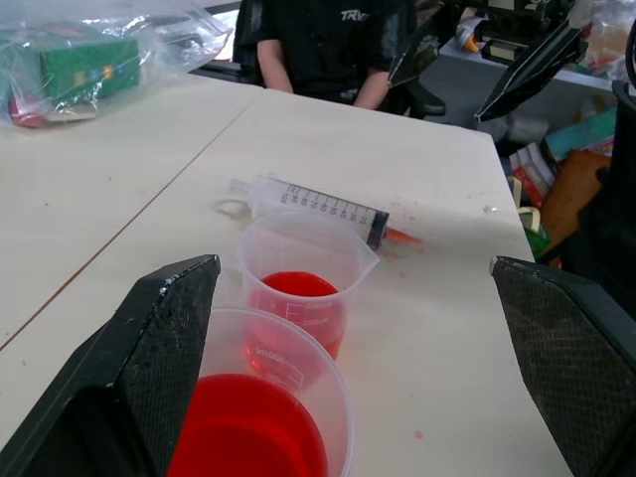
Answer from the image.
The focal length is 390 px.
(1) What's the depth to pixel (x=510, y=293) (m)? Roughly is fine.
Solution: 0.09 m
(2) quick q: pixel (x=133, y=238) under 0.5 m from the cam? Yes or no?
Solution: yes
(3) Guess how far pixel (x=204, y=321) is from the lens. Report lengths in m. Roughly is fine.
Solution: 0.09 m
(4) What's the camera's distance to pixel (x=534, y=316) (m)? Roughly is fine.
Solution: 0.08 m
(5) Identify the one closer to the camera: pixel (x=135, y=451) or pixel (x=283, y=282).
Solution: pixel (x=135, y=451)
